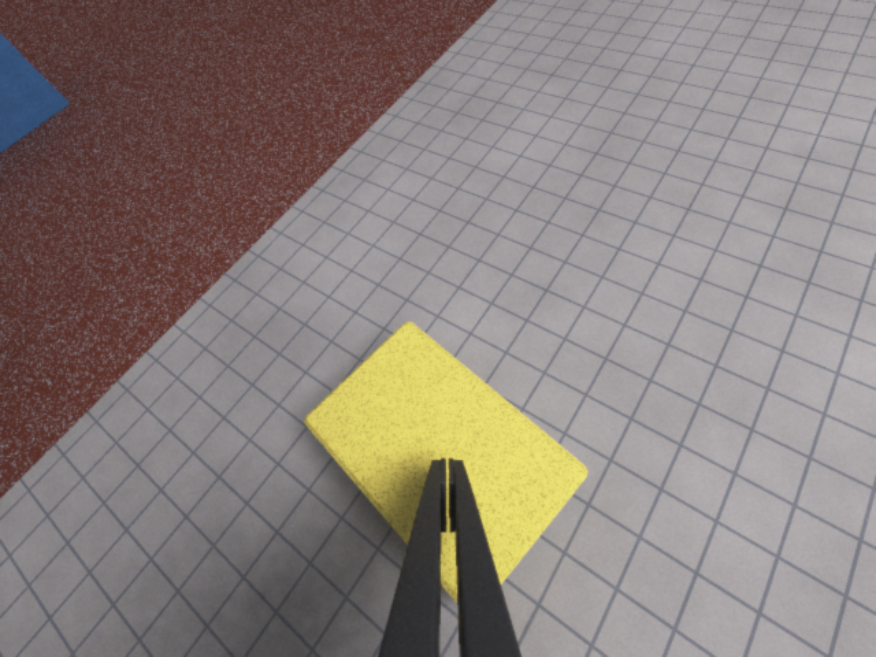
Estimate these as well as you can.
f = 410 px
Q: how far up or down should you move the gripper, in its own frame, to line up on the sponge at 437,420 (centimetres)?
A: 0.9cm up.
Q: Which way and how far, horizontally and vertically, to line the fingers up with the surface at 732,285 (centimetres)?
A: 13.6cm right; 5.8cm up.
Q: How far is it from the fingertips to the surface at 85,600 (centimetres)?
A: 17.1cm.
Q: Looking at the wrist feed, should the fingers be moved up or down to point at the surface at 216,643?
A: Down.
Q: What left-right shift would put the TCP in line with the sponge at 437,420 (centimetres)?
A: 0.4cm left.
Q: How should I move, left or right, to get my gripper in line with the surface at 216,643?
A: Left.
